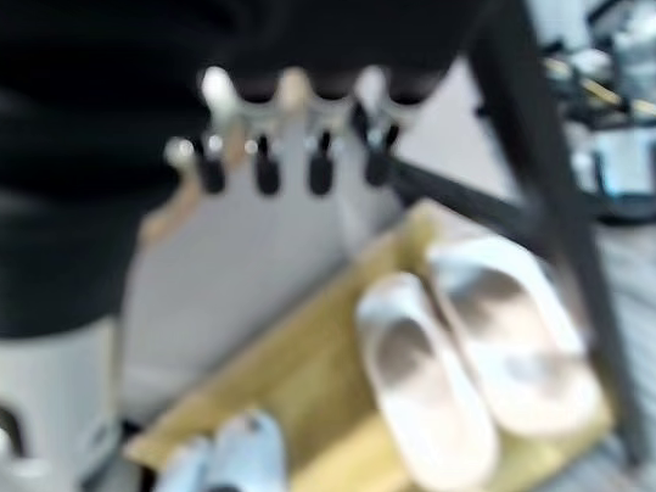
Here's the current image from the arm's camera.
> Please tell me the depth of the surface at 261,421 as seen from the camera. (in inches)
approximately 20.6in
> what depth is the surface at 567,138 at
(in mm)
approximately 209mm
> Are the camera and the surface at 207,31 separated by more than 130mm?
no
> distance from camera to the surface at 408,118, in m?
approximately 0.137m
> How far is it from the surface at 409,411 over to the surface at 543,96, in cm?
approximately 31.4cm
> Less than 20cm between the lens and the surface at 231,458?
no
